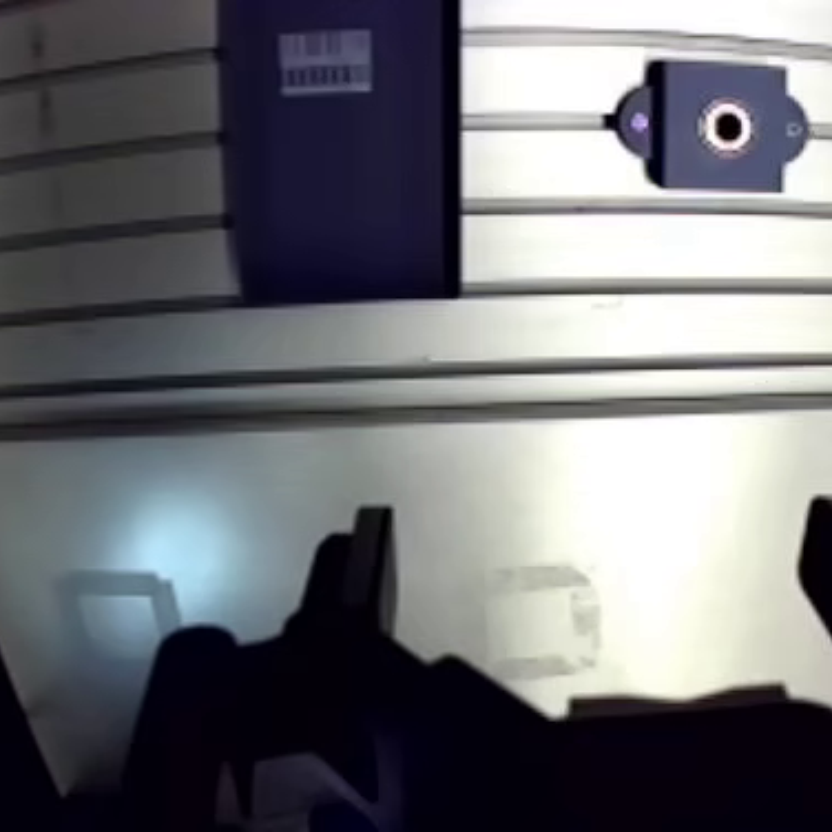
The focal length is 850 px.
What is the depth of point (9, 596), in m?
0.564
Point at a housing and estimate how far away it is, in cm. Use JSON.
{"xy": [718, 129], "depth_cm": 44.6}
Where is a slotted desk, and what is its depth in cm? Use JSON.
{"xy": [627, 423], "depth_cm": 52.8}
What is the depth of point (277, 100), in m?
0.446
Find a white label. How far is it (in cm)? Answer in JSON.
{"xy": [326, 58], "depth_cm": 43.8}
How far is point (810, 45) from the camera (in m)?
0.449
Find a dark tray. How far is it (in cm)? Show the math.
Position in the image: (341, 211)
Opposite edges: (224, 152), (459, 152)
Span in pixels = 459 - 224 = 235 px
Actual span ~ 13.0 cm
Depth = focal length * actual span / span in pixels = 850 * 13.0 / 235 = 47.0 cm
